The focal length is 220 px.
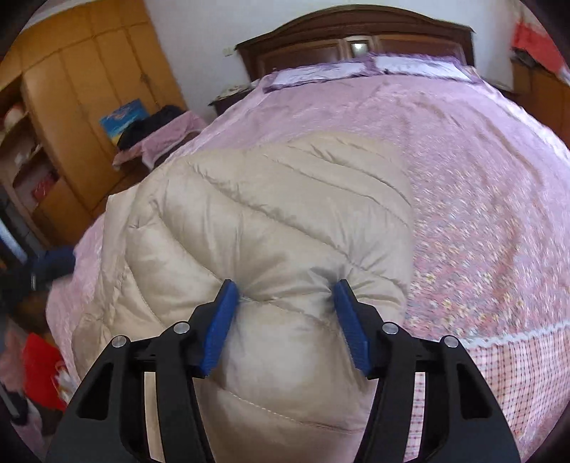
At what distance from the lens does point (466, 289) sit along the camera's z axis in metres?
0.129

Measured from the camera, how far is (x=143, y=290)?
0.346 ft

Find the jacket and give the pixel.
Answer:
[271, 214]

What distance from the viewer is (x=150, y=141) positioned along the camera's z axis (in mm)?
1199

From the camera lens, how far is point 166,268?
0.356 ft

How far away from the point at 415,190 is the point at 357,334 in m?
0.220

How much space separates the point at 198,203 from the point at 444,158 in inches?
13.35

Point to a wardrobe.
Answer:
(82, 89)

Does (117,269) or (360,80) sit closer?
(117,269)

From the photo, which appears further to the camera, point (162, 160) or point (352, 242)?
point (162, 160)

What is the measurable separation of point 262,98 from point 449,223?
117.2 centimetres

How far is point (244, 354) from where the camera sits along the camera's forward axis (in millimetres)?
93

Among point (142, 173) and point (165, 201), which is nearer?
point (165, 201)

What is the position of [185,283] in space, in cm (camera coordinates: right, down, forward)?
(-5.0, 2.6, 10.4)

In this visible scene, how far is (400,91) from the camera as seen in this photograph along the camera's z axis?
0.573 meters

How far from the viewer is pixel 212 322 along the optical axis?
0.078m

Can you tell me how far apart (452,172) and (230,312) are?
31.4 cm

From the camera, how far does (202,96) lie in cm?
188.6

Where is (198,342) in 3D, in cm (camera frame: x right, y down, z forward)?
(-3.0, 3.9, 6.8)
